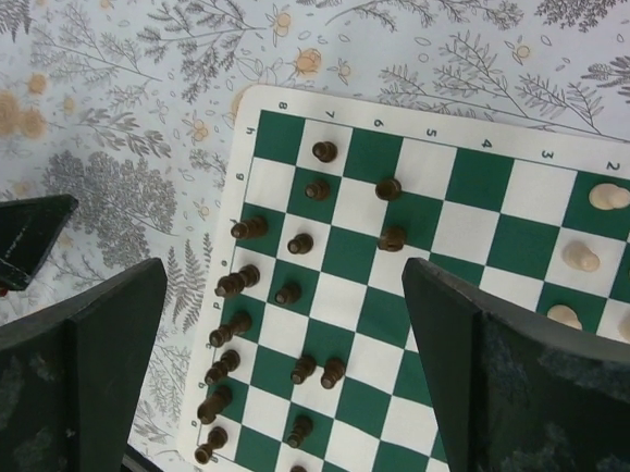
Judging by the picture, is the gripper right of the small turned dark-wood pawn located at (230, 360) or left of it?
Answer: Right.
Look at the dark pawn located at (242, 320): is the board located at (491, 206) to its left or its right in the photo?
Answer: Right.
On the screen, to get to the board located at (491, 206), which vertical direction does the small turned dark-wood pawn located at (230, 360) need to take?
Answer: Up.
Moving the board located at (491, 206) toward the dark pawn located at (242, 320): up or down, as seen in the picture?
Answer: Down.
